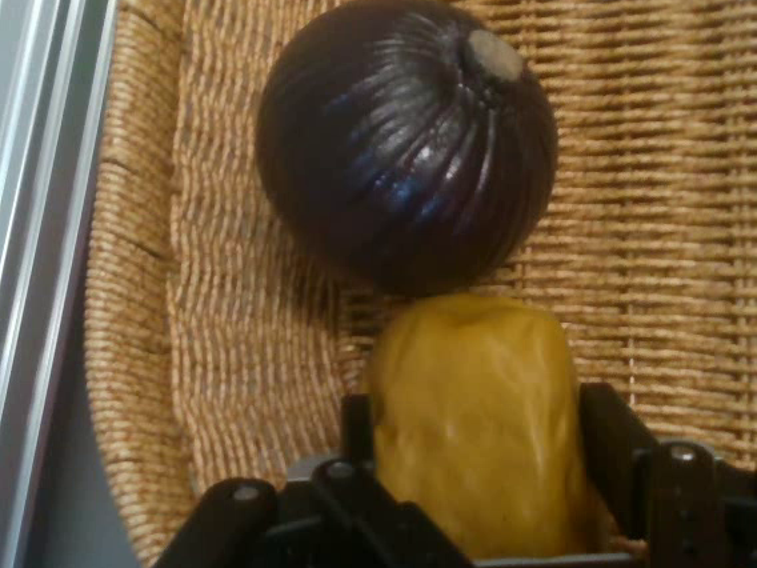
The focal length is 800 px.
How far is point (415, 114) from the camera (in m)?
0.172
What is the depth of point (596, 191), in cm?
22.1
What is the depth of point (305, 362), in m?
0.227
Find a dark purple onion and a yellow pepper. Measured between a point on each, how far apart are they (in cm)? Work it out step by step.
Dark purple onion: pixel (408, 138), depth ≈ 17.1 cm
Yellow pepper: pixel (479, 431), depth ≈ 16.4 cm
Offset across the image ≈ 6.3 cm
Depth offset = 17.1 - 16.4 = 0.7 cm
Straight-line distance = sqrt(offset across the image^2 + depth offset^2) = sqrt(6.3^2 + 0.7^2) = 6.3 cm
